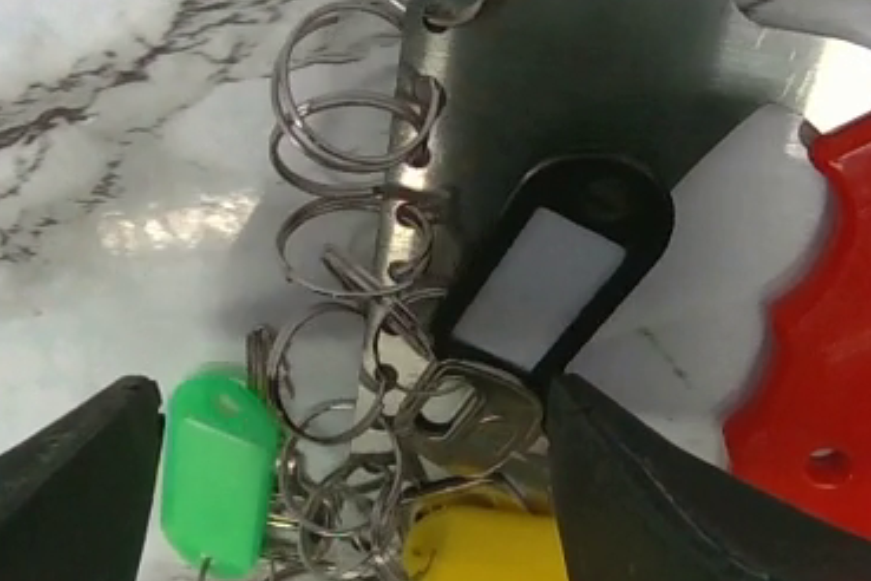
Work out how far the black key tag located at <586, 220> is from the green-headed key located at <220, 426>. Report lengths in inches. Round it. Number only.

3

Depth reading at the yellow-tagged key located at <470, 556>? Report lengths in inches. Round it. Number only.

6

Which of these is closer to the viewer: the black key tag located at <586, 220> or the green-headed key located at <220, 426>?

black key tag

